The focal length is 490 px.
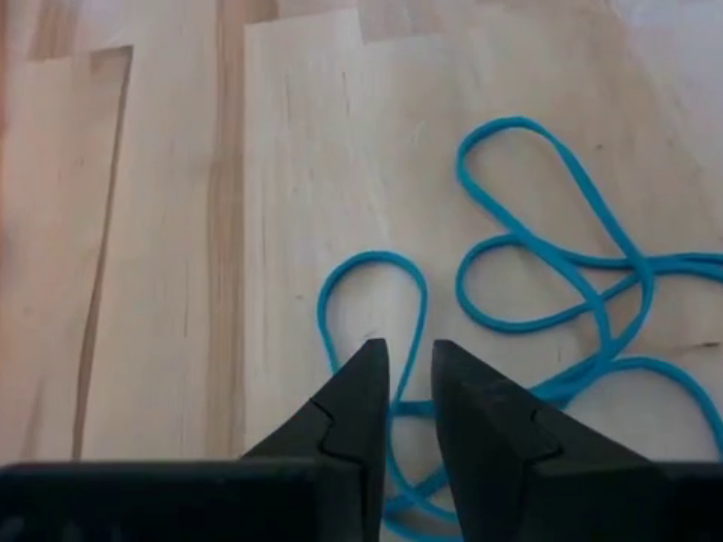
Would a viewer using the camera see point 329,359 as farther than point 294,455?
Yes

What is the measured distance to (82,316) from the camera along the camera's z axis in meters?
0.141

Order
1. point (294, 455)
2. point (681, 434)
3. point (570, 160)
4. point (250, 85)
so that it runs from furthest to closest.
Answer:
1. point (250, 85)
2. point (570, 160)
3. point (681, 434)
4. point (294, 455)

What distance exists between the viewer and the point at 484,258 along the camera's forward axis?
13.5cm

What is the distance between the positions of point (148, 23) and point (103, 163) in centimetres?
6.7

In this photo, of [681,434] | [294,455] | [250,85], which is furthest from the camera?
[250,85]

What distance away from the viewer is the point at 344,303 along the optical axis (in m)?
0.134

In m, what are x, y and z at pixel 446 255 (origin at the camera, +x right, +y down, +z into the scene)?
(0.024, -0.004, 0.137)

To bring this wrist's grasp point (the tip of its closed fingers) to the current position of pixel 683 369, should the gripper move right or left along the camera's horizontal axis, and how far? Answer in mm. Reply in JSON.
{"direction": "right", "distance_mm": 67}

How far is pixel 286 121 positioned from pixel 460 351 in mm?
103

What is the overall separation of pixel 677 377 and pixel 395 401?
6.8cm

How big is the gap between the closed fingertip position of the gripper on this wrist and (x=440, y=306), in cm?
2.6

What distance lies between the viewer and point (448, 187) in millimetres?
146

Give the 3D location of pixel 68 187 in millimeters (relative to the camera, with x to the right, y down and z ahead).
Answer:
(-97, -28, 162)

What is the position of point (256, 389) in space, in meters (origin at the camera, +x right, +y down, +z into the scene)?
(-0.027, 0.031, 0.127)

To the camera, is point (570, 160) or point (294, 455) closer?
point (294, 455)

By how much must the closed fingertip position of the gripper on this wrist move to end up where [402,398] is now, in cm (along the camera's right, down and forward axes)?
(-0.1, 1.2, 1.3)

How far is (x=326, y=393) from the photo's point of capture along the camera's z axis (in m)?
0.077

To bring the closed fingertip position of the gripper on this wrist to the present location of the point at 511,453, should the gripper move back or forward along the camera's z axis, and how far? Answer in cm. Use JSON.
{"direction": "back", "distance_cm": 4.7}

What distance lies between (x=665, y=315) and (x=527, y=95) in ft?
0.262

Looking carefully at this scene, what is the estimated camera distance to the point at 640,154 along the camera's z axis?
144 mm

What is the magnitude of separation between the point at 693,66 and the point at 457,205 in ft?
0.303

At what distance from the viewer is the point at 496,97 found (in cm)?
15.8

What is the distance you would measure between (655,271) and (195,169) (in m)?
0.140

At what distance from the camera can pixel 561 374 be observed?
0.393 feet

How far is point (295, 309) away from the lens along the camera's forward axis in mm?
135

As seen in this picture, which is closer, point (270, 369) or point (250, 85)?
point (270, 369)
